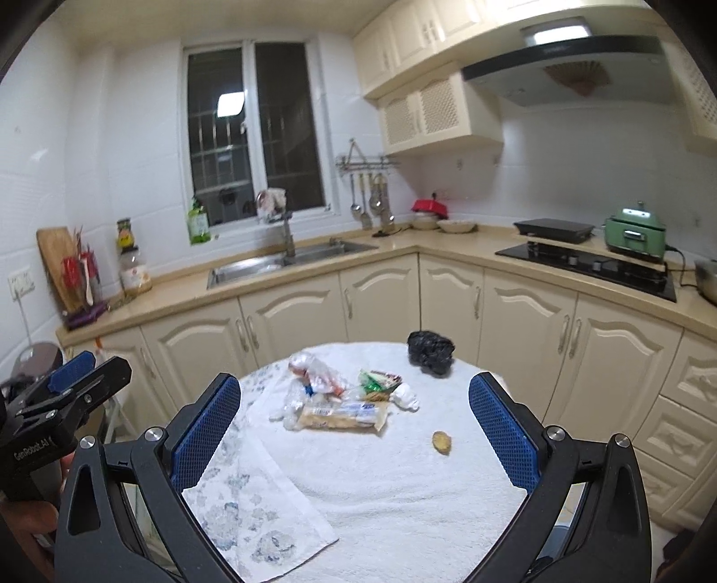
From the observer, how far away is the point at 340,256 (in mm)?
1237

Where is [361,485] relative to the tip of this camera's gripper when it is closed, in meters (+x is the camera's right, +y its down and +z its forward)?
(0.012, 0.214, 0.173)

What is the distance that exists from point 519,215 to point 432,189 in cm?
72.5

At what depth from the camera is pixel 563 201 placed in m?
1.029

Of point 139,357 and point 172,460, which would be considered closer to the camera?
point 172,460

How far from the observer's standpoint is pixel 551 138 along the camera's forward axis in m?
0.959

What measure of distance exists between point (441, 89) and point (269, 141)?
1087 mm

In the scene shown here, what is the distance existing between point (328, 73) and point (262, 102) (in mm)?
498

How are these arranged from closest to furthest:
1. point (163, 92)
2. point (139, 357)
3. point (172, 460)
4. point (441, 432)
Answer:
point (172, 460) < point (441, 432) < point (139, 357) < point (163, 92)

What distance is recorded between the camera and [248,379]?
566 mm

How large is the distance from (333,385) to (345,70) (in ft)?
6.626

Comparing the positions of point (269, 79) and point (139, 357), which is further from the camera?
point (269, 79)

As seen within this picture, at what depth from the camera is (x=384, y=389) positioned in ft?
1.500

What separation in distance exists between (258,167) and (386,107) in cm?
95.3

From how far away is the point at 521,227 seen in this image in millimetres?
908

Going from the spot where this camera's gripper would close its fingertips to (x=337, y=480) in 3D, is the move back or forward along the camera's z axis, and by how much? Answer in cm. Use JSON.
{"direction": "forward", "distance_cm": 18.3}

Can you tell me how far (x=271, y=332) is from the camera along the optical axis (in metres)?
1.097

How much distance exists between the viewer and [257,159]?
1.518m

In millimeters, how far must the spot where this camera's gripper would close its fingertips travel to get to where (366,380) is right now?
374

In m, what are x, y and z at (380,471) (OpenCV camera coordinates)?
(0.040, 0.242, 0.321)

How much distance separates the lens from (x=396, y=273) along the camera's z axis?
1.309 m

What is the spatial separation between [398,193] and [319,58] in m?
1.178

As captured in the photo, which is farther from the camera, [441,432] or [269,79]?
[269,79]

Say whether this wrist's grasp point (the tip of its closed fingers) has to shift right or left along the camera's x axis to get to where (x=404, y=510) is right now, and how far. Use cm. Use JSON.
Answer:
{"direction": "right", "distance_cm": 6.3}

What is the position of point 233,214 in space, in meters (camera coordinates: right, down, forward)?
(-0.725, -0.490, 1.536)

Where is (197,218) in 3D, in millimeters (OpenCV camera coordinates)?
(-870, -426, 1346)

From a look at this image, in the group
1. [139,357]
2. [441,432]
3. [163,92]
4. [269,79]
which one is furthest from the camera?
[269,79]
